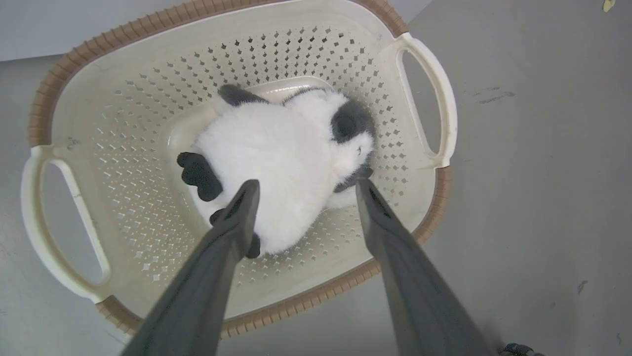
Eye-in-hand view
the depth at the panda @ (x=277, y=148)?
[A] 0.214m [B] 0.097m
[A]
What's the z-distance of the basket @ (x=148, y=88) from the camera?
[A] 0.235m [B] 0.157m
[A]
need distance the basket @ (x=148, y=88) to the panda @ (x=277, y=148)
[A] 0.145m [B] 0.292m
[A]
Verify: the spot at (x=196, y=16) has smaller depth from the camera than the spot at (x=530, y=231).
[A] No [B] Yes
[B]
